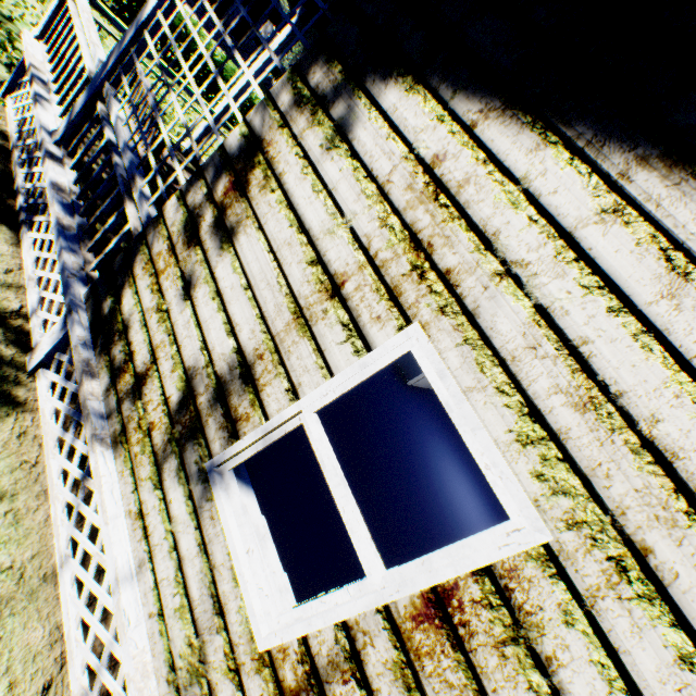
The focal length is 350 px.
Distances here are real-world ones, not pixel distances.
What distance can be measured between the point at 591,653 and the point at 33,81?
742 centimetres

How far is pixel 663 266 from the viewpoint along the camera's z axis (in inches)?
51.3

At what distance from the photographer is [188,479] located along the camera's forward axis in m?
2.27

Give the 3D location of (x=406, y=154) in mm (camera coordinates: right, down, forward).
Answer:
(316, -1049, 1891)

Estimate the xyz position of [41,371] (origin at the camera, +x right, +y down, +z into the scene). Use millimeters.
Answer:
(-3122, 238, 3549)

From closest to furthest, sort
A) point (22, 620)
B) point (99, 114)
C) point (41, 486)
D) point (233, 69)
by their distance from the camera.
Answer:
point (22, 620) < point (41, 486) < point (99, 114) < point (233, 69)

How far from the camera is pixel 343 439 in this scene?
592 centimetres

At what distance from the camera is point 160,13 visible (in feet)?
11.6

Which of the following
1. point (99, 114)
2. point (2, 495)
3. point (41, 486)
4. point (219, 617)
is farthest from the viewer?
point (99, 114)

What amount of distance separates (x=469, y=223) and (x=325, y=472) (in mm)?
1458

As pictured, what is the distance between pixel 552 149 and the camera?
1.55 meters

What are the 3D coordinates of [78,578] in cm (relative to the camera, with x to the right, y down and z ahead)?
(-229, 196, 296)

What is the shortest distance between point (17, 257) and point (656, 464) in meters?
5.99

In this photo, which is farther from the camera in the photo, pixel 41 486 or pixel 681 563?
pixel 41 486

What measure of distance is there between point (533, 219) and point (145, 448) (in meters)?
2.80

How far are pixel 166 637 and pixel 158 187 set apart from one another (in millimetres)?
5972

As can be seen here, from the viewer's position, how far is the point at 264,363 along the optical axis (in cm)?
212

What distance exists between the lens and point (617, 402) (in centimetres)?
130

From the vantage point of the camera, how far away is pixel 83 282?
3.34 m

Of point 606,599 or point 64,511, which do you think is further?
point 64,511

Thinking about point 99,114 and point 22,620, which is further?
point 99,114

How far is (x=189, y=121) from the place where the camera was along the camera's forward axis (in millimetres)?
11984

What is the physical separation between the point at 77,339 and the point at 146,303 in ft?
2.54
